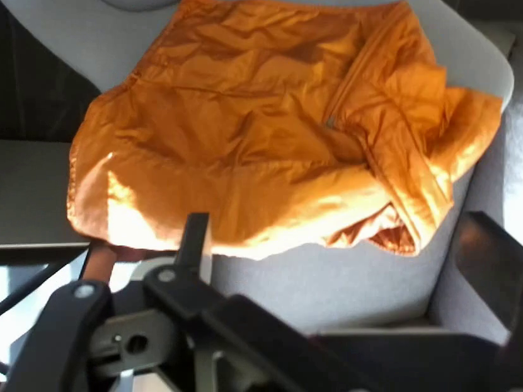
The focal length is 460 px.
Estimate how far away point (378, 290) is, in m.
1.28
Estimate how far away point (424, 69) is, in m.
0.58
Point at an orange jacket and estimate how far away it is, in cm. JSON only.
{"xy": [285, 123], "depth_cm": 66.7}
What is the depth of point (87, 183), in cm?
67.7
